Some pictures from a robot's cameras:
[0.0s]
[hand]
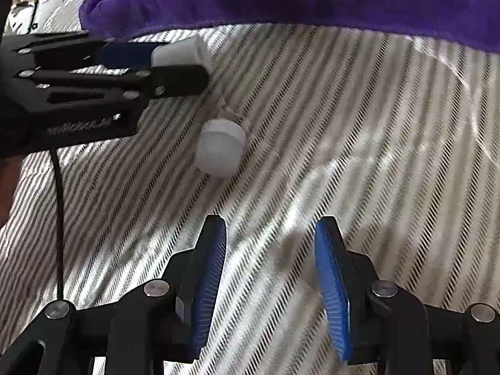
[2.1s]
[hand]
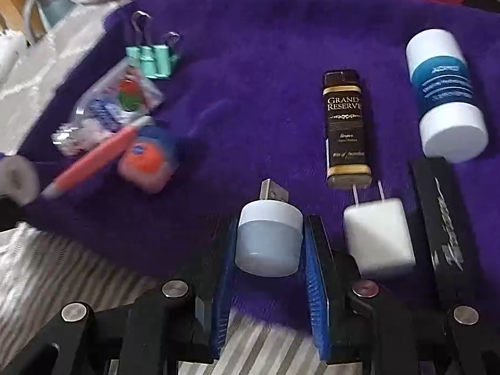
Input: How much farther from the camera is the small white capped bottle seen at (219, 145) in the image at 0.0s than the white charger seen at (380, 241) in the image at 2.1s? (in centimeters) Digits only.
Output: 3.3
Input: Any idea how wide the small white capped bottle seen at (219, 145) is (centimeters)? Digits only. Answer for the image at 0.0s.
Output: 2.3
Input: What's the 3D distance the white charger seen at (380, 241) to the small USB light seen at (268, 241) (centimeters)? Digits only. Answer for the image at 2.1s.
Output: 5.1
